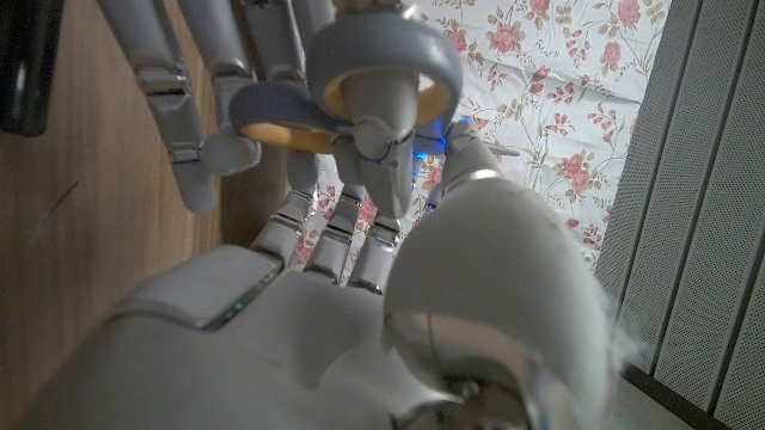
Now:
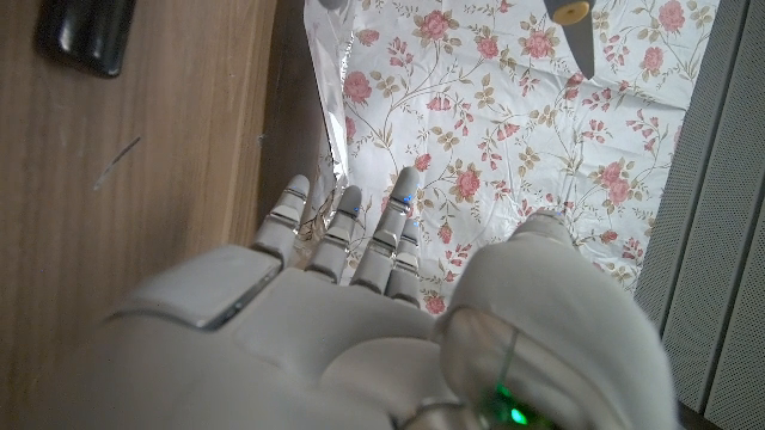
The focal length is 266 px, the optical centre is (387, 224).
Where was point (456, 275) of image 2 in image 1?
hidden
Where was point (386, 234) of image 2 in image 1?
moved
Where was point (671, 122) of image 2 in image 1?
[627, 114]
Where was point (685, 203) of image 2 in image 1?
[643, 186]
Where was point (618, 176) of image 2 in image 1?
[580, 167]
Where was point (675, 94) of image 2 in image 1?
[631, 88]
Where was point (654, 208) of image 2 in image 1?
[611, 196]
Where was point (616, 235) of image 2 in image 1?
[577, 223]
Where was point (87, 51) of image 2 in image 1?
[8, 115]
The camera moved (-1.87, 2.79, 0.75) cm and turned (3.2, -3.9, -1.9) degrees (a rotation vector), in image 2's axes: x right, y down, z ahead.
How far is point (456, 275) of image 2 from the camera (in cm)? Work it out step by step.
Match in image 1: hidden, so can't triangulate
Depth ≈ 66.3 cm
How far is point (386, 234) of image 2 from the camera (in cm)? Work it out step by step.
Match in image 1: it moved, so can't triangulate
Depth ≈ 14.1 cm
